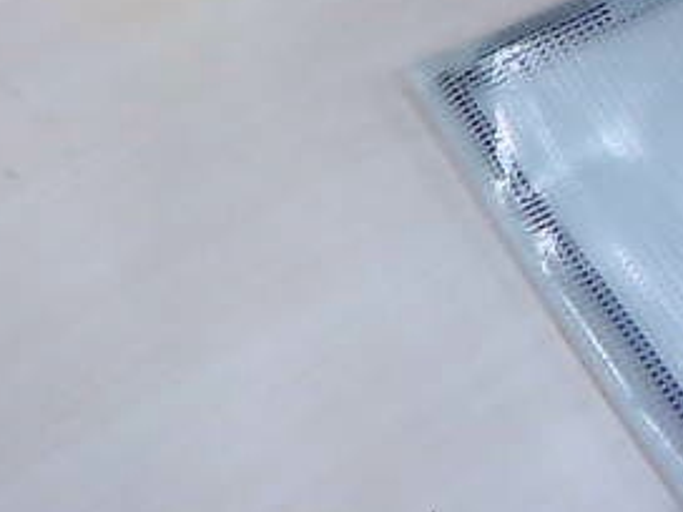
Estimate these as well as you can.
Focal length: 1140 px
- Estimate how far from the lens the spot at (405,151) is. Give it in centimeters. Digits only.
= 37.6
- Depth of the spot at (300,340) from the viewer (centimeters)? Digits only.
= 34.9
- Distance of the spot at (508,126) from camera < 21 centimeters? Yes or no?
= No.
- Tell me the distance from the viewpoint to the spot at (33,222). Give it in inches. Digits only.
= 14.9
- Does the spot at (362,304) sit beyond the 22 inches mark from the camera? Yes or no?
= No.
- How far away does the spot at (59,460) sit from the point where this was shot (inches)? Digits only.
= 13.3
